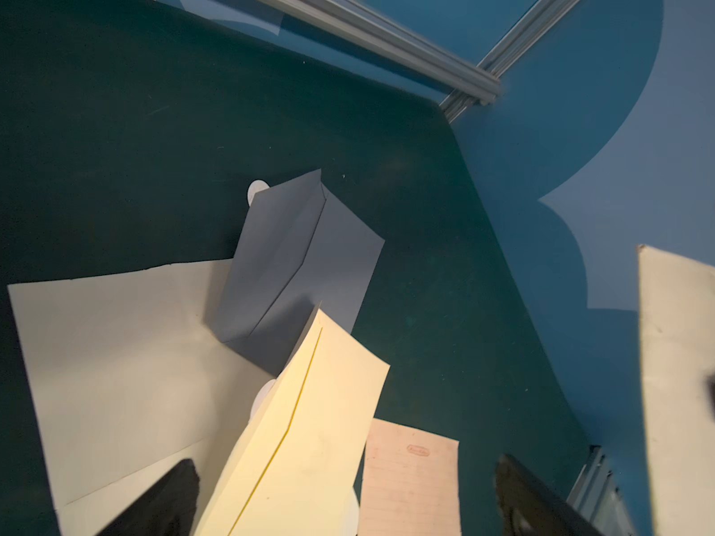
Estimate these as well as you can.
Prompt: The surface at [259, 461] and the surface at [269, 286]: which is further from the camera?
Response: the surface at [269, 286]

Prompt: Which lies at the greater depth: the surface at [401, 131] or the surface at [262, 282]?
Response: the surface at [401, 131]

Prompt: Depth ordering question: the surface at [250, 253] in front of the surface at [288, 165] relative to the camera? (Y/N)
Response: Y

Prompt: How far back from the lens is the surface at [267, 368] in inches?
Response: 9.9 inches

